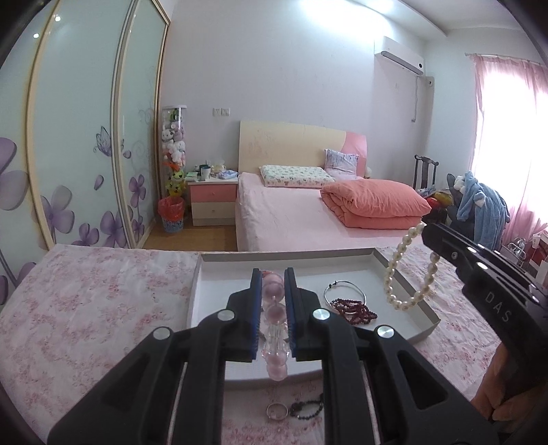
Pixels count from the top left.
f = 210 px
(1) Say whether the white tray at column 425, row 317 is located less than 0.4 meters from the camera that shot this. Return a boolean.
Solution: True
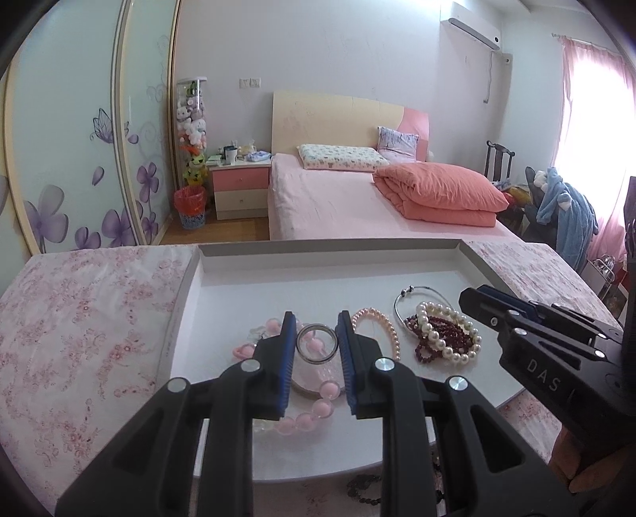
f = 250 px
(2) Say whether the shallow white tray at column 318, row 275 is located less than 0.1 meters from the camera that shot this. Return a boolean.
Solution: False
